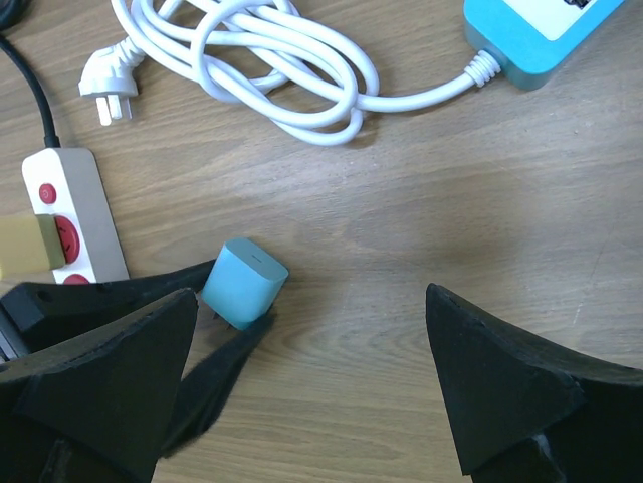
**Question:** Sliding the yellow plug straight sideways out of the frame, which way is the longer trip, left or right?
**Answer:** right

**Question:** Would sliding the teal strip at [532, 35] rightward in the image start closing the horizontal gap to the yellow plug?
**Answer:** no

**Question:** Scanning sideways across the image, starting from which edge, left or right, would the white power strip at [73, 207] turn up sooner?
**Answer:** left

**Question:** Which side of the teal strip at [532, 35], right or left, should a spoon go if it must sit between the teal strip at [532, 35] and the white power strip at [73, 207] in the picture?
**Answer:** left

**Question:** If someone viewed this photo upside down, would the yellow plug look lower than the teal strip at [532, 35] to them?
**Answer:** no

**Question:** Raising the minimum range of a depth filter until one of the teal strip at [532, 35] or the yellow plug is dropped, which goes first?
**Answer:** the teal strip

